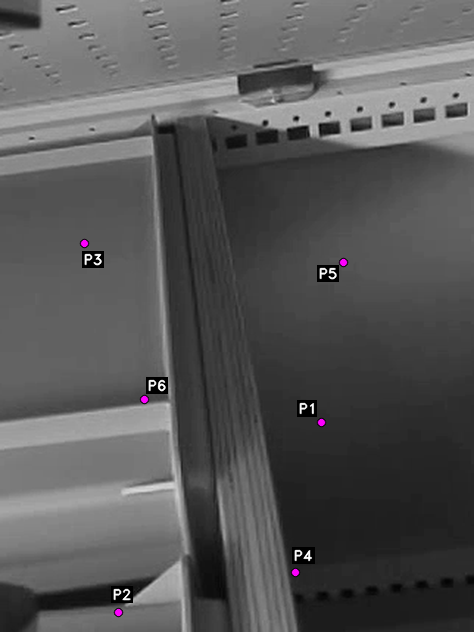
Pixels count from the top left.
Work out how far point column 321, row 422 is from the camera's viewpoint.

1033 mm

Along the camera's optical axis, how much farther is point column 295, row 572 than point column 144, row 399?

635 mm

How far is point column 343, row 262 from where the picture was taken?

921 mm

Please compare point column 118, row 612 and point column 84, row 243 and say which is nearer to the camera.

point column 118, row 612

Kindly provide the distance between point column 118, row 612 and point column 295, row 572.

734 mm

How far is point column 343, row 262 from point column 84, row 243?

333 mm

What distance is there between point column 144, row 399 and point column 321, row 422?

539 mm

